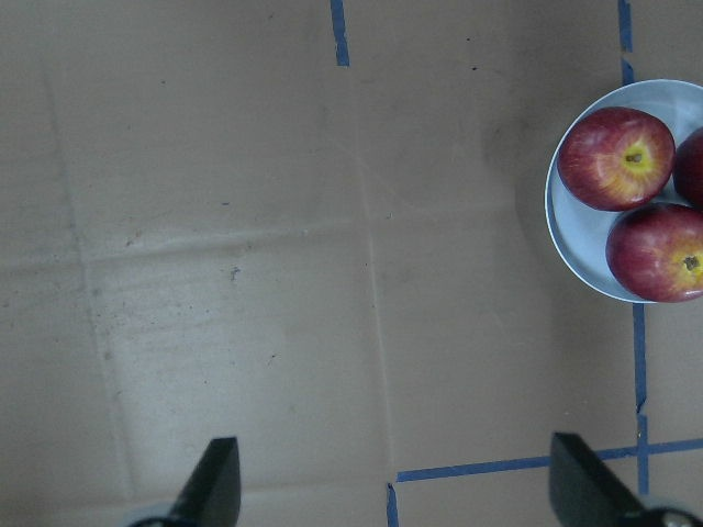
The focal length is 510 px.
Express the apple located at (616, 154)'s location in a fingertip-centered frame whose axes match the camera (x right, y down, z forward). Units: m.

(0.175, -0.136, 0.205)

